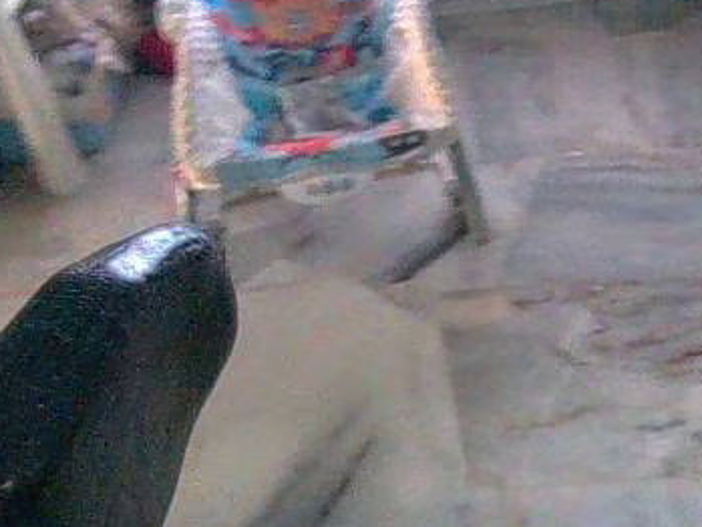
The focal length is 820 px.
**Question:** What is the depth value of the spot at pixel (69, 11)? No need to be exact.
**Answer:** About 1.4 meters

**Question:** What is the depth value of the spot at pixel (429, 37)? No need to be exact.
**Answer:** About 1.2 meters

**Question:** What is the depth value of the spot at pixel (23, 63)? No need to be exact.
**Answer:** About 1.3 meters

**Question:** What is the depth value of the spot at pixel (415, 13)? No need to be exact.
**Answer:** About 1.2 meters

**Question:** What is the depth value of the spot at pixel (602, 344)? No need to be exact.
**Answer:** About 1.1 meters

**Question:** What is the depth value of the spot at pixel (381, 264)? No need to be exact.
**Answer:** About 1.2 meters

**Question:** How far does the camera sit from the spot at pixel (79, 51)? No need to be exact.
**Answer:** About 1.4 meters

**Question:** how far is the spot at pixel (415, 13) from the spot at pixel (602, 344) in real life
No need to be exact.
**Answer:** About 0.6 meters

